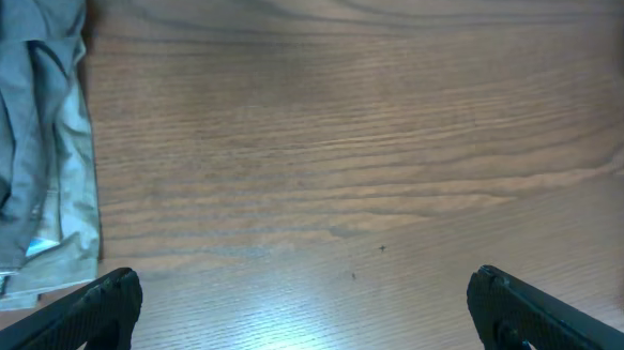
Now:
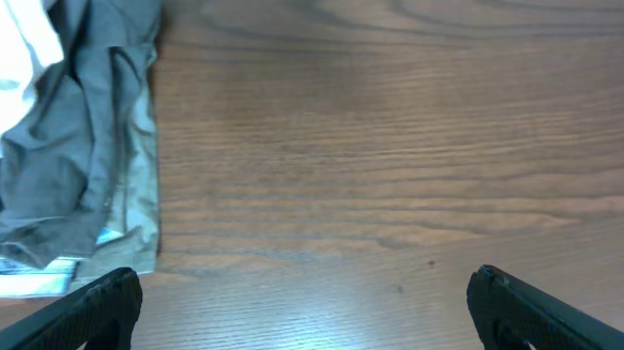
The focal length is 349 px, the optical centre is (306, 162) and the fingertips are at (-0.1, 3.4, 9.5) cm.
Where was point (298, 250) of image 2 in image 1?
[249, 245]
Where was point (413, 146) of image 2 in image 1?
[360, 135]
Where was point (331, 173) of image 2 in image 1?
[280, 166]
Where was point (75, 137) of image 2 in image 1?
out of view
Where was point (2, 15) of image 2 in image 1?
out of view
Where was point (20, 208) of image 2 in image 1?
out of view
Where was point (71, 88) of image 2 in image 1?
out of view
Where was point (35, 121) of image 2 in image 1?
out of view
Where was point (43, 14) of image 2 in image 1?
out of view
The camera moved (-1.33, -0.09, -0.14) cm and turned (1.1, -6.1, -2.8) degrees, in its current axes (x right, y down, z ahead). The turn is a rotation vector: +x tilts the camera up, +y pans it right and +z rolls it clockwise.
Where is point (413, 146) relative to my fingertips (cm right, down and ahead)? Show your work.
Match in image 1: (360, 135)
Lens distortion: small
With the camera's turn undone = (360, 135) rotated by (-1.1, 6.1, 2.8) degrees = (400, 145)
Parallax in x = 400 - 413 = -13 px
Pixels from centre = 400 - 306 = 94 px
Depth = (focal length · move right - pixels from centre · move ahead) / parallax = (349 · (-1.33) - 94 · (-0.14)) / (-13) = (-464.17 - (-13.16)) / (-13) = -451.01 / (-13) = 34.7 cm
Right of the camera = (x - centre x) · depth / focal length = (413 - 306) · 34.7 / 349 = 10.6 cm
Down from the camera = (y - centre y) · depth / focal length = (146 - 162) · 34.7 / 349 = -1.6 cm
Offset = (right, down, depth) - fingertips = (10.6, -1.6, 34.7) - (-0.1, 3.4, 9.5) = (10.7, -5.0, 25.2) cm
Between the fingers? no
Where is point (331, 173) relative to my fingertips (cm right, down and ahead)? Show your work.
Match in image 1: (280, 166)
Lens distortion: small
With the camera's turn undone = (280, 166) rotated by (-1.1, 6.1, 2.8) degrees = (317, 172)
Parallax in x = 317 - 331 = -14 px
Pixels from centre = 317 - 306 = 11 px
Depth = (focal length · move right - pixels from centre · move ahead) / parallax = (349 · (-1.33) - 11 · (-0.14)) / (-14) = (-464.17 - (-1.54)) / (-14) = -462.63 / (-14) = 33.0 cm
Right of the camera = (x - centre x) · depth / focal length = (331 - 306) · 33.0 / 349 = 2.4 cm
Down from the camera = (y - centre y) · depth / focal length = (173 - 162) · 33.0 / 349 = 1.0 cm
Offset = (right, down, depth) - fingertips = (2.4, 1.0, 33.0) - (-0.1, 3.4, 9.5) = (2.5, -2.4, 23.5) cm
Between the fingers? no
